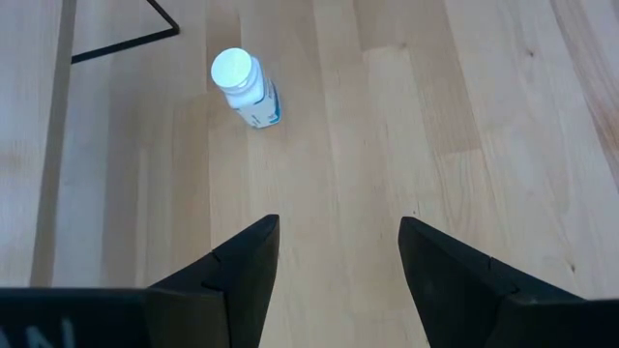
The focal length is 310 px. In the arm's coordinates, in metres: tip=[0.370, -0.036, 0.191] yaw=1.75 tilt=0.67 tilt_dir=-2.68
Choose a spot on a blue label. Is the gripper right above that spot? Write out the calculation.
Blue label: pixel (246, 89)
Going straight down, the gripper lands at: (370, 255)
Error right in the image ≈ -0.095 m
Error up in the image ≈ 0.141 m
Image right, in the arm's axes = (cos(yaw), sin(yaw)) = (cos(1.75), sin(1.75)) = (-0.178, 0.984)
Image up, in the arm's axes = (-sin(yaw), cos(yaw)) = (-0.984, -0.178)
Move = error right × image right + error up × image up = -0.095 × (-0.178, 0.984) + 0.141 × (-0.984, -0.178) = (-0.122, -0.119) m
Goal = tip + move = (0.370, -0.036) + (-0.122, -0.119) = (0.248, -0.155) m
Distance to move = √((-0.122)² + (-0.119)²) = 0.170 m
Lined up (within 0.02 m)? 0.170 ≥ 0.02, so no
